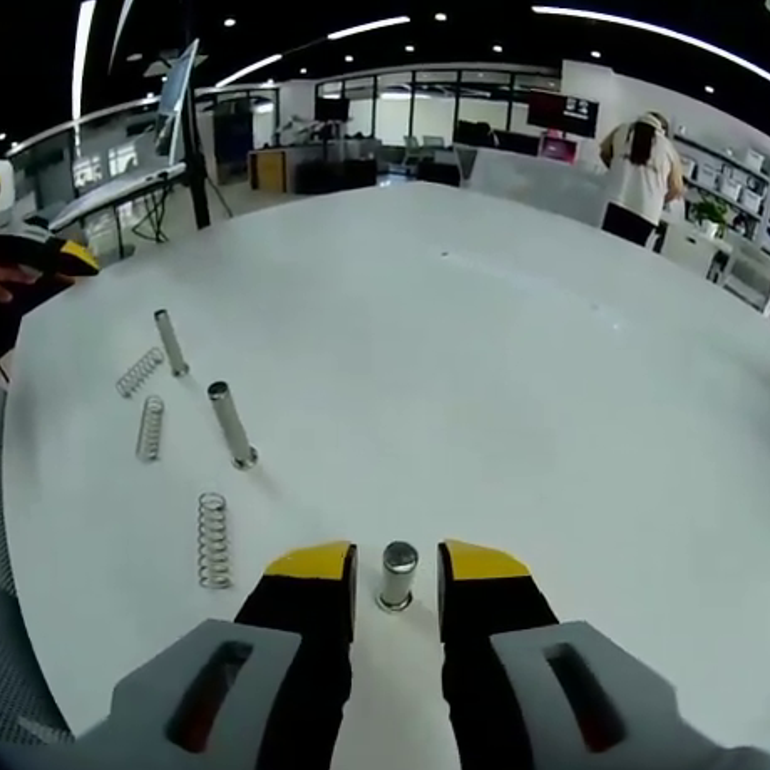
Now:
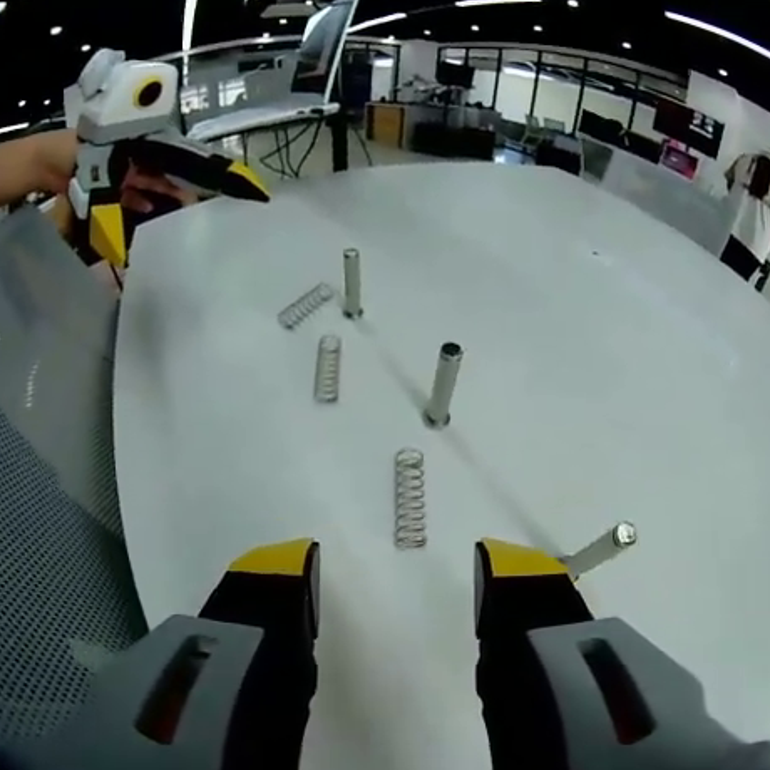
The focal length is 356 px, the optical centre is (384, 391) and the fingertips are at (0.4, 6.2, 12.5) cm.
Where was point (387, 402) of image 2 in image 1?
[204, 450]
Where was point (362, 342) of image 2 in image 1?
[186, 397]
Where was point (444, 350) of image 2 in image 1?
[211, 391]
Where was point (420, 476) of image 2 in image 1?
[223, 518]
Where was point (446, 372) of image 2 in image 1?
[223, 411]
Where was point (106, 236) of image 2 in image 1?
out of view
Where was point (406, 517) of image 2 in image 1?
[209, 560]
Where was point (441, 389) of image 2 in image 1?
[229, 428]
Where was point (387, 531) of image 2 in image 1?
[196, 575]
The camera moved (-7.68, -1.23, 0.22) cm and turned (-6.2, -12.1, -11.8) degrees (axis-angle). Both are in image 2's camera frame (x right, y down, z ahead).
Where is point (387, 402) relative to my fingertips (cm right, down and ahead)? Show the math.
Match in image 1: (204, 450)
Lens distortion: too large to triangulate
Estimated depth ≈ 22.3 cm
Right of the camera = (x - centre x) * depth / focal length = (387 - 384) * 22.3 / 356 = 0.2 cm
Down from the camera = (y - centre y) * depth / focal length = (402 - 391) * 22.3 / 356 = 0.7 cm
From the fingertips = (right, down, depth) - fingertips = (0.2, 0.7, 22.3) - (0.4, 6.2, 12.5) = (-0.2, -5.5, 9.8) cm
If I closed now, would that point be between the fingertips? no
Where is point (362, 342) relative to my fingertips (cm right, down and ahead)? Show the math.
Match in image 1: (186, 397)
Lens distortion: too large to triangulate
Estimated depth ≈ 26.1 cm
Right of the camera = (x - centre x) * depth / focal length = (362 - 384) * 26.1 / 356 = -1.6 cm
Down from the camera = (y - centre y) * depth / focal length = (342 - 391) * 26.1 / 356 = -3.6 cm
From the fingertips = (right, down, depth) - fingertips = (-1.6, -3.6, 26.1) - (0.4, 6.2, 12.5) = (-2.0, -9.8, 13.6) cm
If I closed now, would that point be between the fingertips? no
